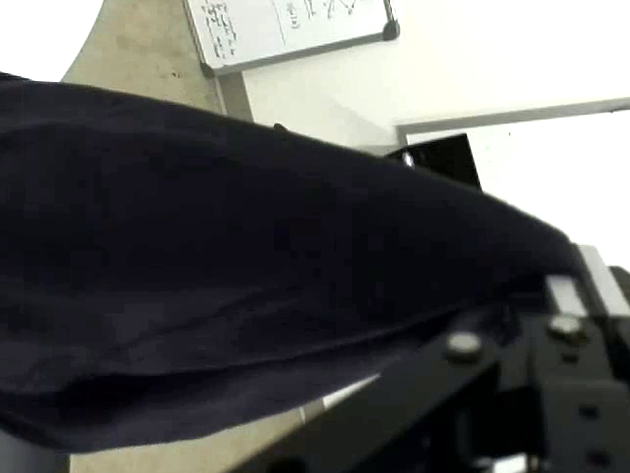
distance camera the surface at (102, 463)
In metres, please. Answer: About 1.8 m.
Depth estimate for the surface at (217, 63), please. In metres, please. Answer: About 2.0 m.
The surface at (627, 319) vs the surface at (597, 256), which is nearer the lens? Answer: The surface at (627, 319).
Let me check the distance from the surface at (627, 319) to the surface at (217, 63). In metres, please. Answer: About 2.0 m.
